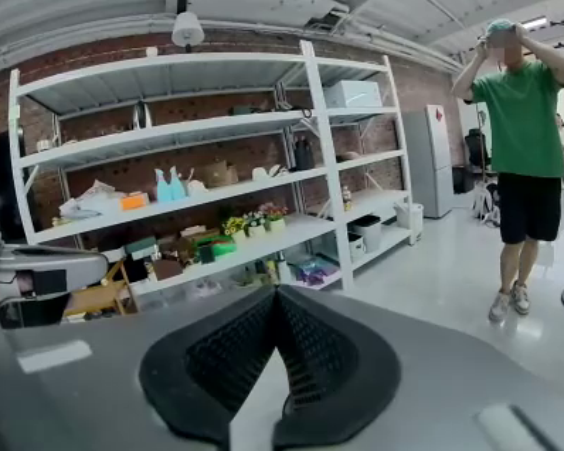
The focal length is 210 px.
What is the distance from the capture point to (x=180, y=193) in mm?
1161

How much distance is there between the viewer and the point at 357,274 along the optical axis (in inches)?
73.64

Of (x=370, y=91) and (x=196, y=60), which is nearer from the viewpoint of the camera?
(x=196, y=60)

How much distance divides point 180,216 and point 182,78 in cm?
105.8

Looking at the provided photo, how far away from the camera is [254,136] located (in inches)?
71.36

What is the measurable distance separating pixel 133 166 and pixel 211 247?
3.197 feet

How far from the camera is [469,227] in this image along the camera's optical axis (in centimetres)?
202.8

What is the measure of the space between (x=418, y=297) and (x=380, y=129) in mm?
2147

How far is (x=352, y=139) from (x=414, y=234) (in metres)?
1.267

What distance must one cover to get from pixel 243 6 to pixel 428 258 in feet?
9.160

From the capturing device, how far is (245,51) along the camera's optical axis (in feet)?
5.341

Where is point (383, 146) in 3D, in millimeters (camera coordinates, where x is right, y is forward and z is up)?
(1367, 2576, 1024)

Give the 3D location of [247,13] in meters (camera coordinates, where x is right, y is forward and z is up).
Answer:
(-0.317, 1.337, 1.854)

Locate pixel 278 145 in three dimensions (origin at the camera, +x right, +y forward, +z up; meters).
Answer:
(-0.034, 1.930, 0.756)

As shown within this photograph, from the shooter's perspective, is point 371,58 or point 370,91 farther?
point 371,58

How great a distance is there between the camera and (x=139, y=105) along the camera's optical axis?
38.38 inches

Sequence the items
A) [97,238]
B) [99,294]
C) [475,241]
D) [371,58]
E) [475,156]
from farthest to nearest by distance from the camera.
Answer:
[475,156], [371,58], [475,241], [97,238], [99,294]

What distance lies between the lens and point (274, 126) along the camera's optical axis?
1581 mm

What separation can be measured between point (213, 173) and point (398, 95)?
307.1 centimetres

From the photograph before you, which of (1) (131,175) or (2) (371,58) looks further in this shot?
(2) (371,58)

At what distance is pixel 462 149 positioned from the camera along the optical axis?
3.896 m

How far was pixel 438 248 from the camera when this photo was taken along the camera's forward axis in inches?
73.72

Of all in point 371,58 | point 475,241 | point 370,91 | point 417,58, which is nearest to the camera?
point 370,91
